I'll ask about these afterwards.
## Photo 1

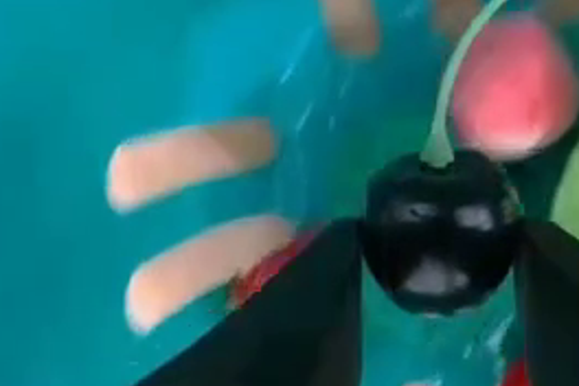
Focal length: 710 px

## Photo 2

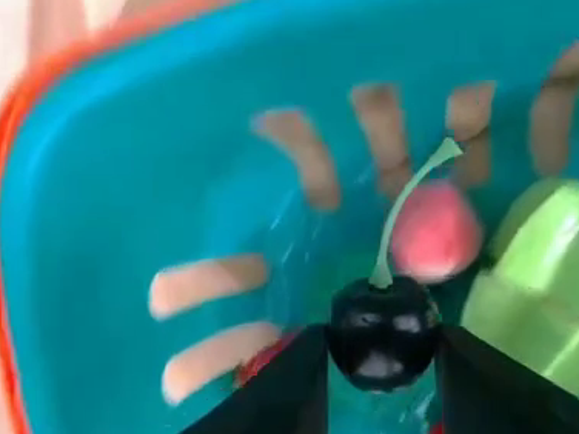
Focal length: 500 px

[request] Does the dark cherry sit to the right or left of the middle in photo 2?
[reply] right
